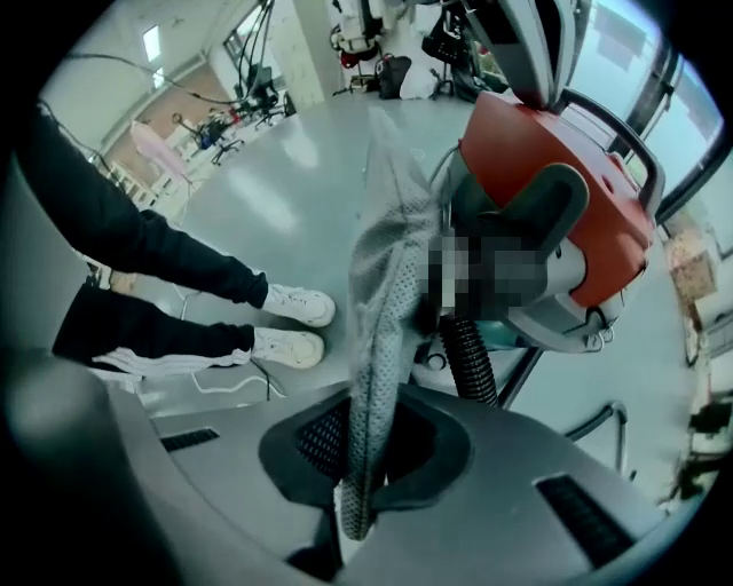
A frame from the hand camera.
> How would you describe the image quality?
Fisheye view, slightly soft, with dark corners
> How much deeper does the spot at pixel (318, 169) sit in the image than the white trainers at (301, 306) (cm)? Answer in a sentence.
The spot at pixel (318, 169) sits 29.0 centimeters further back.
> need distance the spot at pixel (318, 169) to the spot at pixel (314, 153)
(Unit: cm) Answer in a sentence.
I'd say 21.0 centimeters.
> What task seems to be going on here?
Handling a grey mesh fabric item
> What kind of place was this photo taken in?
A bright indoor workspace or lab
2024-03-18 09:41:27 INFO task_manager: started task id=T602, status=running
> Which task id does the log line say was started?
The log line says task T602 was started.
